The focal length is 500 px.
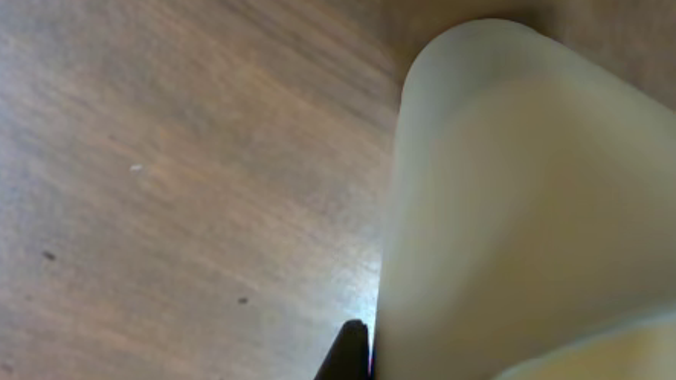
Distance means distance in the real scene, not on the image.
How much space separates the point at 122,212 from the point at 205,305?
0.062 metres

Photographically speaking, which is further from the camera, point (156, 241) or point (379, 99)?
point (156, 241)

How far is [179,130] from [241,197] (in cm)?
4.0

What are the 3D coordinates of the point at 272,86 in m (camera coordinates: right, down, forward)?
(-0.027, -0.043, 0.207)

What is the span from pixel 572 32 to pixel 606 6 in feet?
0.054

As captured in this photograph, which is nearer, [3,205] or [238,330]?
[3,205]

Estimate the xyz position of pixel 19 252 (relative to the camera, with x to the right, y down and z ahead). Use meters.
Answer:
(-0.147, 0.029, 0.242)

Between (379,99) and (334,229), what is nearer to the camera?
(379,99)

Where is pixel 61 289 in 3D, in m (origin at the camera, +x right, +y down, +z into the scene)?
(-0.132, 0.048, 0.252)

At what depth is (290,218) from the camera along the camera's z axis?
0.236 metres

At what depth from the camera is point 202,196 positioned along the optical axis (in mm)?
230

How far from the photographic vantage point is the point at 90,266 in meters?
0.246

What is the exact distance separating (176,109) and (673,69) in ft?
0.709

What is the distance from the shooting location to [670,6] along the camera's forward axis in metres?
0.192

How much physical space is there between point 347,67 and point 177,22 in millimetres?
68

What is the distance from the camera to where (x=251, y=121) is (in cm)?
21.4

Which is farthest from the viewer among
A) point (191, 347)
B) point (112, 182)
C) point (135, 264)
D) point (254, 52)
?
point (191, 347)

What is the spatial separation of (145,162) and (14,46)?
6.4cm

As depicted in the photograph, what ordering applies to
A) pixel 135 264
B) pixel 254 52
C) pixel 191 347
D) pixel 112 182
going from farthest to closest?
pixel 191 347
pixel 135 264
pixel 112 182
pixel 254 52

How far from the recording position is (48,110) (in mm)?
211

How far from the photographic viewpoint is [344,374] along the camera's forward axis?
2.84 inches

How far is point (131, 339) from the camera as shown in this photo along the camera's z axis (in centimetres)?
26.8

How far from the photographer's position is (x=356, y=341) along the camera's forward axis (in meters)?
0.084
